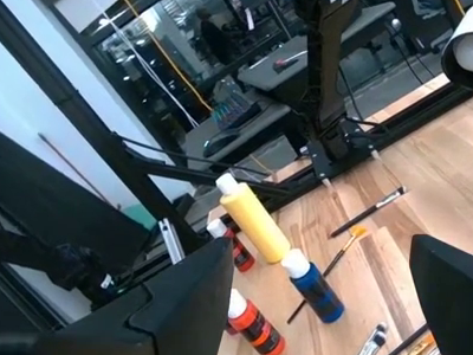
Which lateral side of the orange-red bottle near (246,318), as seen in the photo, are the fingertips on?
(1) left
(2) right
Answer: (2) right
Hey, if I want the gripper to keep clear of the orange-red bottle, should it head down or up in the picture?
(1) down
(2) up
Answer: (2) up
Hey, if I nudge the gripper 61 centimetres forward, are the fingertips going to end up short of the orange-red bottle?
(1) No
(2) Yes
Answer: (1) No
